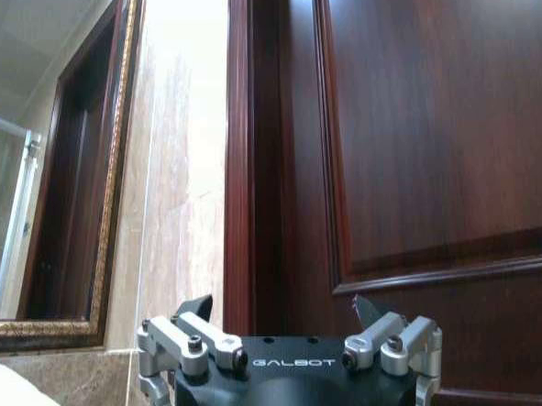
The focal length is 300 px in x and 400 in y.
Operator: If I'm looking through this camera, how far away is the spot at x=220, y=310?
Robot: about 61.4 cm
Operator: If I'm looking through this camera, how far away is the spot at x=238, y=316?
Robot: about 55.3 cm
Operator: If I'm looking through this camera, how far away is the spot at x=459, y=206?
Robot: about 47.9 cm
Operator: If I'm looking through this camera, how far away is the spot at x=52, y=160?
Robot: about 164.6 cm
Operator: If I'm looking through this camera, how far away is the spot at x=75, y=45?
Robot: about 171.6 cm
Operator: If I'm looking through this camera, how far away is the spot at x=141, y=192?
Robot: about 92.2 cm
